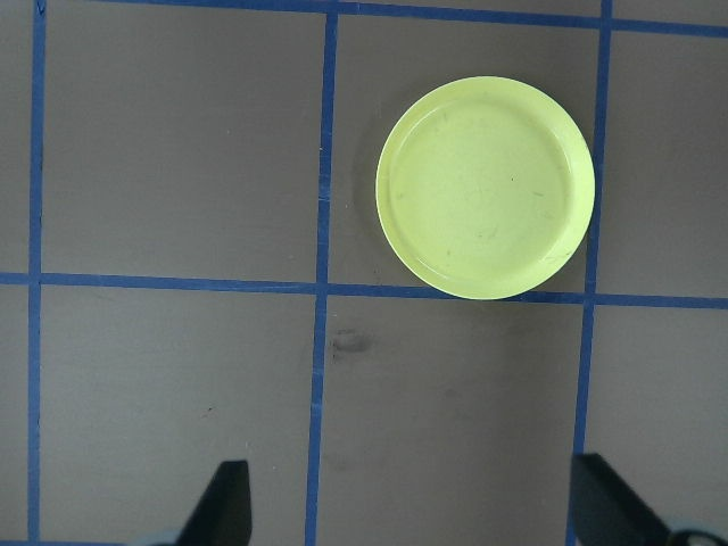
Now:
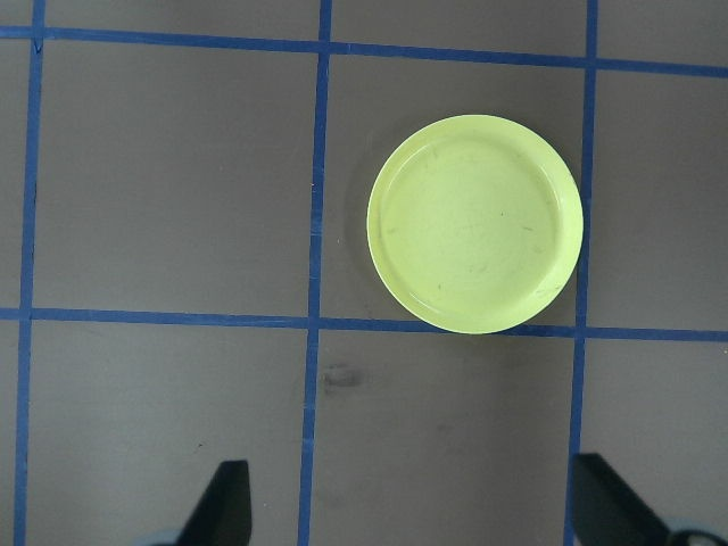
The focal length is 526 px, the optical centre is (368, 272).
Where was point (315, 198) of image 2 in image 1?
[323, 162]
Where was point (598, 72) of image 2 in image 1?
[613, 33]
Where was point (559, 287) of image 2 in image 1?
[569, 253]
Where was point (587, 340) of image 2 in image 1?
[596, 307]
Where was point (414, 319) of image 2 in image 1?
[423, 284]
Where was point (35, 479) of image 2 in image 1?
[48, 442]
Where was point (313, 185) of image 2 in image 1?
[321, 150]
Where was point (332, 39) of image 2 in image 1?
[341, 0]
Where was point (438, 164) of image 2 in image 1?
[448, 128]
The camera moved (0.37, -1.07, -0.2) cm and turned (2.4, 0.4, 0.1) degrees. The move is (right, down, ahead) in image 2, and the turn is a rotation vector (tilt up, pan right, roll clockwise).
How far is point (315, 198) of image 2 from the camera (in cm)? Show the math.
Match in image 1: (323, 162)
Lens distortion: small
With the camera's turn undone = (323, 162) rotated by (-2.4, -0.4, -0.1) degrees = (319, 185)
Parallax in y = 185 − 198 = -13 px
Pixels from centre = 185 − 272 = -87 px
Depth = (focal length × move down − pixels from centre × move ahead) / parallax = (526 × (-1.07) − (-87) × (-0.2)) / (-13) = (-562.82 − 17.4) / (-13) = -580.22 / (-13) = 44.6 cm
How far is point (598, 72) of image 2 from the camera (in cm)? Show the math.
Match in image 1: (613, 33)
Lens distortion: small
With the camera's turn undone = (613, 33) rotated by (-2.4, -0.4, -0.1) degrees = (604, 59)
Parallax in y = 59 − 72 = -13 px
Pixels from centre = 59 − 272 = -213 px
Depth = (focal length × move down − pixels from centre × move ahead) / parallax = (526 × (-1.07) − (-213) × (-0.2)) / (-13) = (-562.82 − 42.6) / (-13) = -605.42 / (-13) = 46.6 cm
